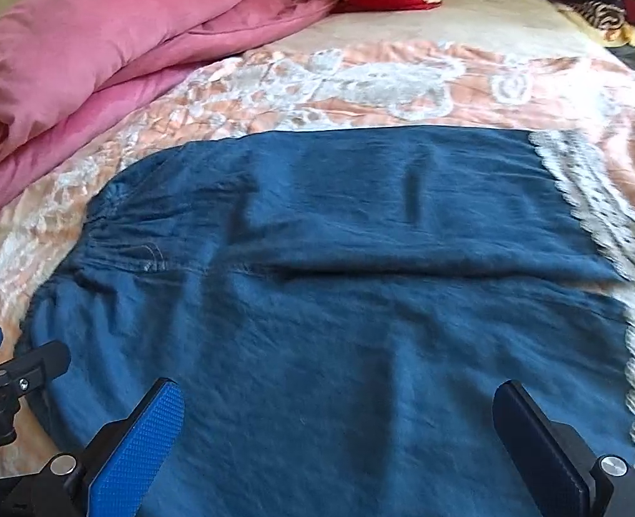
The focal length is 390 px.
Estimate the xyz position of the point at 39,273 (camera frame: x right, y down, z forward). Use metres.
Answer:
(-0.291, 0.011, 0.324)

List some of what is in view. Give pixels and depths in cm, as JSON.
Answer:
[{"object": "peach floral bedspread", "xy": [404, 74], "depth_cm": 49.7}]

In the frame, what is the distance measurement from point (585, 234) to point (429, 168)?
0.468 feet

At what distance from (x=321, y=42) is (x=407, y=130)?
1.570ft

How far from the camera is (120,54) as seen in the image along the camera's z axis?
1.566ft

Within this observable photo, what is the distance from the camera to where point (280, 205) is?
0.30 meters

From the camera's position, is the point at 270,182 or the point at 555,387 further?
the point at 270,182

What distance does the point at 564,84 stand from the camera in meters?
0.43

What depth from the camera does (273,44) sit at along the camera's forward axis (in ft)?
2.52

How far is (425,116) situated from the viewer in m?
0.39

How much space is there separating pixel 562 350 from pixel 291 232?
18.9 cm

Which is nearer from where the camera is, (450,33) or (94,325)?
(94,325)

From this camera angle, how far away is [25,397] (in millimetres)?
215

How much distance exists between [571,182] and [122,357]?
1.269ft

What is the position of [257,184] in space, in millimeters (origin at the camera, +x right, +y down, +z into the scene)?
(-49, -60, 307)

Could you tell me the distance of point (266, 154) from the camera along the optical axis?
0.35m

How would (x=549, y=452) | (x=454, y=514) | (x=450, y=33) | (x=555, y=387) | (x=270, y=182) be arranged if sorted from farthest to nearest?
(x=450, y=33)
(x=270, y=182)
(x=555, y=387)
(x=454, y=514)
(x=549, y=452)

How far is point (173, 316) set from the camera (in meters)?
0.24
